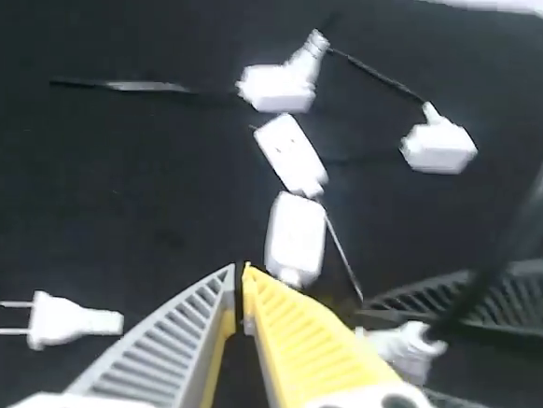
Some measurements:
Query: What's the camera depth reading for the white outlet socket located at <297, 232>?
Result: 25.4 centimeters
Query: Give the depth of pixel <137, 252> relative to the camera.
Result: 23.8 centimeters
Query: Estimate the camera's range to pixel <37, 65>.
Result: 28.8 centimeters
Query: From this vantage point, how far off is pixel <126, 102>?
Result: 29.5 centimeters
Query: What's the spatial distance between pixel <508, 85> and pixel <126, 102>?
Result: 40.5 centimeters
Query: Say the depth of pixel <492, 133>.
Result: 40.9 centimeters
Query: When you look at this picture and think about how far things are from the camera, which would you say is nearer, pixel <376, 150> or pixel <53, 133>?
Result: pixel <53, 133>
Query: need distance pixel <492, 133> to the white outlet socket located at <297, 232>
Result: 26.3 centimeters
